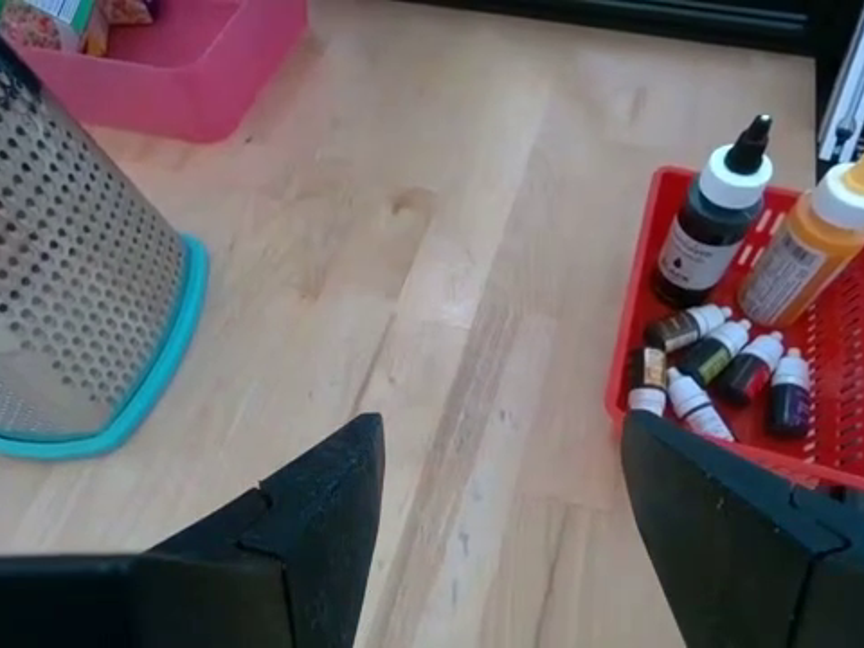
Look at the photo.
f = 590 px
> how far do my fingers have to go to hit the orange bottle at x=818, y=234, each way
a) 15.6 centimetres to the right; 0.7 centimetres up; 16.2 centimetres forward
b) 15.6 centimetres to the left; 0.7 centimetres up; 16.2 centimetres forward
a
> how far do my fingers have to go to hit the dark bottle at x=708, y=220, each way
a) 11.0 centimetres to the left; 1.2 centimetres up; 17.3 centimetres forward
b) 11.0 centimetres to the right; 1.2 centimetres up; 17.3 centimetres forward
b
